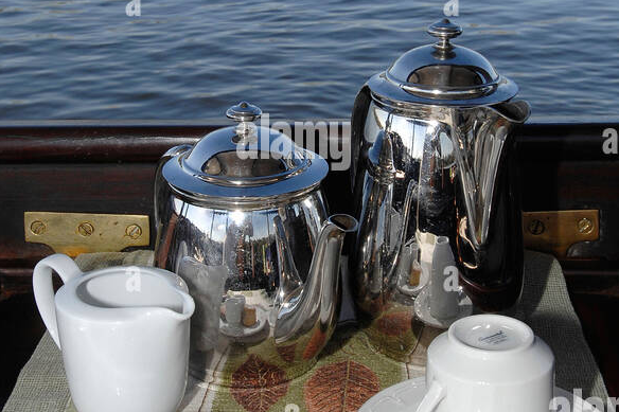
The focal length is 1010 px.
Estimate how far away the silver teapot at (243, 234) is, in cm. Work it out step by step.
Edge pixels: (246, 101), (246, 345)
Real size: about 19.8 cm
Size in pixels = 345 - 101 = 244 px
Depth = focal length * real size / size in pixels = 1010 * 19.8 / 244 = 82.0 cm
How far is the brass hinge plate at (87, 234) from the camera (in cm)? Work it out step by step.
Edge pixels: (24, 233), (150, 237)
Real size: about 14.7 cm
Size in pixels = sqrt((150 - 24)^2 + (237 - 233)^2) = 126 px
Depth = focal length * real size / size in pixels = 1010 * 14.7 / 126 = 117.8 cm
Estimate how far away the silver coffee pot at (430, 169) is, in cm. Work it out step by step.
Edge pixels: (442, 18), (442, 328)
Real size: about 26.4 cm
Size in pixels = 328 - 18 = 310 px
Depth = focal length * real size / size in pixels = 1010 * 26.4 / 310 = 86.0 cm
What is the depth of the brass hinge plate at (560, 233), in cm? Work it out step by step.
Edge pixels: (523, 235), (599, 231)
Real size: about 9.1 cm
Size in pixels = sqrt((599 - 523)^2 + (235 - 231)^2) = 76 px
Depth = focal length * real size / size in pixels = 1010 * 9.1 / 76 = 120.9 cm
